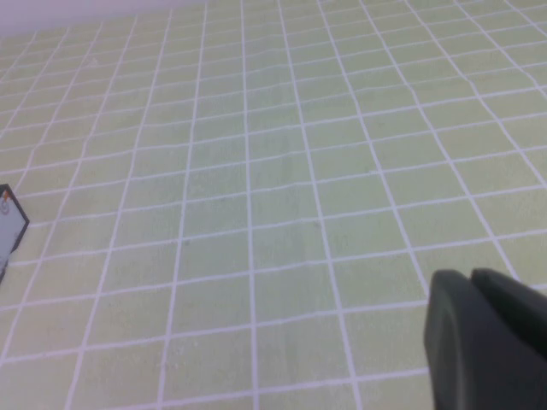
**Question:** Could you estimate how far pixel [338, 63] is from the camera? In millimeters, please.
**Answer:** 536

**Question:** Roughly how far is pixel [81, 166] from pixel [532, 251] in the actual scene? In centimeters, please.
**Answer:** 35.9

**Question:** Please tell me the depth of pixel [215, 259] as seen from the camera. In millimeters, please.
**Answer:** 343

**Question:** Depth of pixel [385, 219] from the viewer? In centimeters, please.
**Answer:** 34.6

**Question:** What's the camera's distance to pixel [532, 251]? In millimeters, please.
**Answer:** 307

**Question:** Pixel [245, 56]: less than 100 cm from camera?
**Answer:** yep

